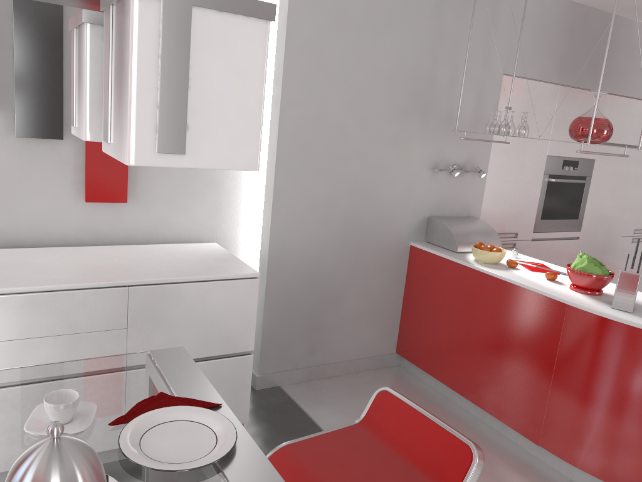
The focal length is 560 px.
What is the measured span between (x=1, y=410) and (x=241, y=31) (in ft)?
3.36

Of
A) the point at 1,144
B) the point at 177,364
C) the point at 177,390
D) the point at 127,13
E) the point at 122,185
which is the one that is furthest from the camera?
the point at 122,185

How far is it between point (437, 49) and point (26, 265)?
2587 mm

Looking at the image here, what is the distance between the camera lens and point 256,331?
334cm

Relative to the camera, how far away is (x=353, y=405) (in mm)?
3271

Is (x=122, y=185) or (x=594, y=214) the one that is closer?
(x=122, y=185)

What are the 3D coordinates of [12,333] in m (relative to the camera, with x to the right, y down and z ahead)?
(-1.19, 0.36, 2.15)

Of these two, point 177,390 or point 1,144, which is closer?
point 177,390

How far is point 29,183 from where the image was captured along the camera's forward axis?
8.75 feet

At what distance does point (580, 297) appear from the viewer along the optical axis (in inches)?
109

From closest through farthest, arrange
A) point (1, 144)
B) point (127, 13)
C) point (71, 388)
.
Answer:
1. point (127, 13)
2. point (71, 388)
3. point (1, 144)

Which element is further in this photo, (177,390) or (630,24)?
(630,24)

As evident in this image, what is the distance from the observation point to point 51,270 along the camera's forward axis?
237cm

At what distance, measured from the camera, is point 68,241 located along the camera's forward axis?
111 inches

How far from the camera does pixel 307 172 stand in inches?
125

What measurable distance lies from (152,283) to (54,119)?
3.07ft

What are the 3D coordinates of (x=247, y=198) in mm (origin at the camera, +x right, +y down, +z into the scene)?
(-431, -251, 3255)

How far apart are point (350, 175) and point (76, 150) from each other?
1.50m

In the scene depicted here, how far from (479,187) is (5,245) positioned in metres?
2.92

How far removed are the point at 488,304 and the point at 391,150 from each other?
42.9 inches

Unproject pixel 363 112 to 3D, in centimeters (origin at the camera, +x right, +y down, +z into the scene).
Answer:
(25, -75, 327)

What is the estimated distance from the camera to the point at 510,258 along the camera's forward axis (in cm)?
351

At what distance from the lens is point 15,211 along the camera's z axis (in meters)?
2.67
